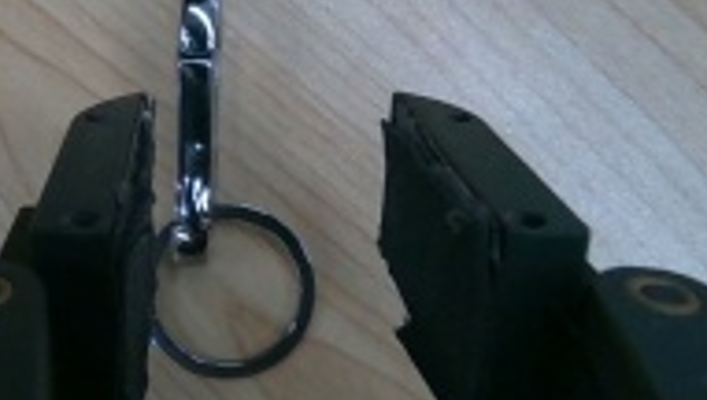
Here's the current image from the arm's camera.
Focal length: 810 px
Along the camera's viewing axis, the surface at (x=668, y=64) is 15 centimeters out.
Judging by eye, the metal key clip located at (x=205, y=157) is 13 centimeters from the camera.
The picture puts the surface at (x=608, y=312) at a depth of 7 centimeters.
Of the surface at (x=690, y=324) and the surface at (x=423, y=9), the more distant from the viewpoint is the surface at (x=423, y=9).
Along the optical axis, the surface at (x=364, y=320) is offset behind the surface at (x=668, y=287) by 7 centimeters.
